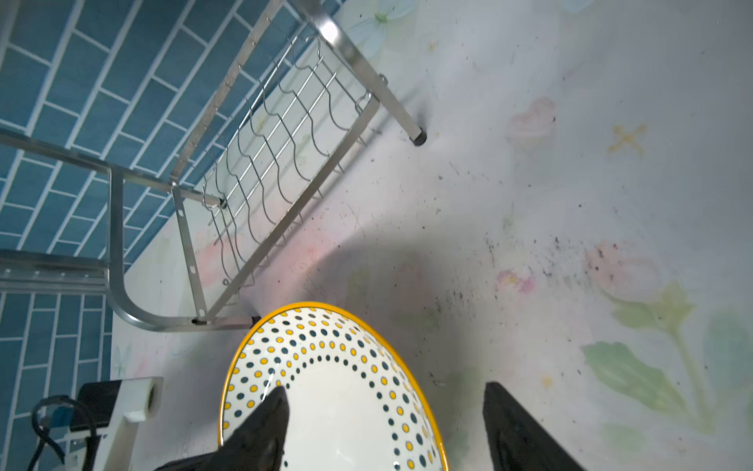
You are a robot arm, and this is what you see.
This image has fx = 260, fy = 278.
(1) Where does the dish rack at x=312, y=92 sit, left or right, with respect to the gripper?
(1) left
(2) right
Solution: (1) left
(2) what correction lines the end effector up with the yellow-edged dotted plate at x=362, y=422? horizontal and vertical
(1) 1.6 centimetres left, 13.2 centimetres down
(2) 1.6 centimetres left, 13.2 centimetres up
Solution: (1) 1.6 centimetres left, 13.2 centimetres down
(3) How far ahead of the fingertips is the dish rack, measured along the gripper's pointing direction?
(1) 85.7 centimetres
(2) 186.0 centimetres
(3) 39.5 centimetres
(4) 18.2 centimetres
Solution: (3) 39.5 centimetres
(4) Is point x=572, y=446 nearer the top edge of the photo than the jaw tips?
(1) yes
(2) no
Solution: (2) no
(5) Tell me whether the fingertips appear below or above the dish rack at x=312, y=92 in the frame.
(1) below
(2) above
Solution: (1) below
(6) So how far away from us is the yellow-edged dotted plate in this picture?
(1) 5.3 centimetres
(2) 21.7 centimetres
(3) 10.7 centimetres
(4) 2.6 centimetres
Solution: (2) 21.7 centimetres
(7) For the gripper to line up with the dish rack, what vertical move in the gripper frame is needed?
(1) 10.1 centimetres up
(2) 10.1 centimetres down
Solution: (1) 10.1 centimetres up
